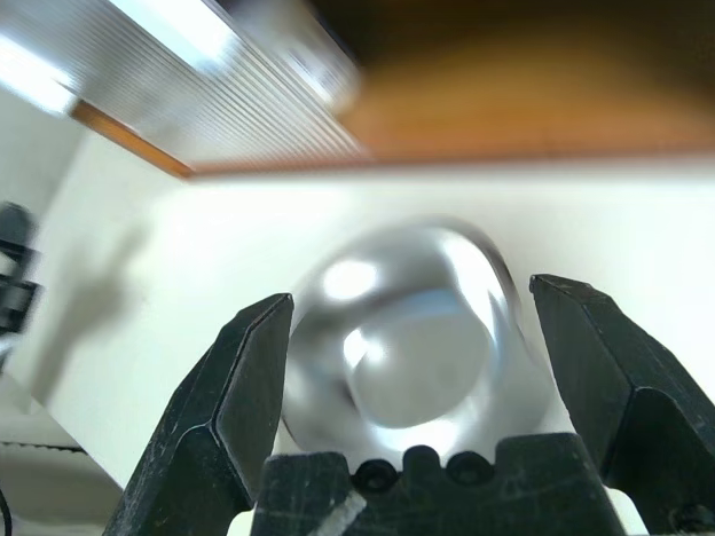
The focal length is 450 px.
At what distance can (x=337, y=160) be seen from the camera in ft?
0.966

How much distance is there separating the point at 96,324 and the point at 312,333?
0.826ft

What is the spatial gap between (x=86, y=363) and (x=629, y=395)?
1.325 ft

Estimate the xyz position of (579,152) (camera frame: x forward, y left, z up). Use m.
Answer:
(0.204, -0.100, 0.052)

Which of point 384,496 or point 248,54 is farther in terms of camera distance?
point 248,54

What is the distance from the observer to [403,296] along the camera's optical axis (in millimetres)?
227

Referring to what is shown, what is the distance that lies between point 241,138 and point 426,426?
234mm

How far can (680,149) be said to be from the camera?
0.579 feet

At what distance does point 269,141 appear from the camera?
31.0 cm

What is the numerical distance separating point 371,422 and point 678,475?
0.159 m

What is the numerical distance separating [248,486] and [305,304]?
0.165m

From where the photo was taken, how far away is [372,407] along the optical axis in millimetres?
217

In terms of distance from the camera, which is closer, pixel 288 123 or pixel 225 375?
pixel 225 375

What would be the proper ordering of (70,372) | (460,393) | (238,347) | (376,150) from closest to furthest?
(238,347) < (460,393) < (376,150) < (70,372)

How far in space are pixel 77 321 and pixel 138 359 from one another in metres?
0.119

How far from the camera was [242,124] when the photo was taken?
299mm

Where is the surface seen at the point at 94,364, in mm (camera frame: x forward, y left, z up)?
(360, 212, -78)

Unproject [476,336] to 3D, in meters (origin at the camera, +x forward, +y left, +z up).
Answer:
(0.202, -0.053, -0.030)

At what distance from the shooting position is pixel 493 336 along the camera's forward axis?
0.197 m

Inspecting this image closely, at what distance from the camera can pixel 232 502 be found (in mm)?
73

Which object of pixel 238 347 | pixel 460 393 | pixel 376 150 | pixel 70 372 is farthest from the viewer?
pixel 70 372

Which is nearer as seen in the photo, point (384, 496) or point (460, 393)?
point (384, 496)

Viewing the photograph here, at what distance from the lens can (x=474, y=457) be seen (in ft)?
0.202
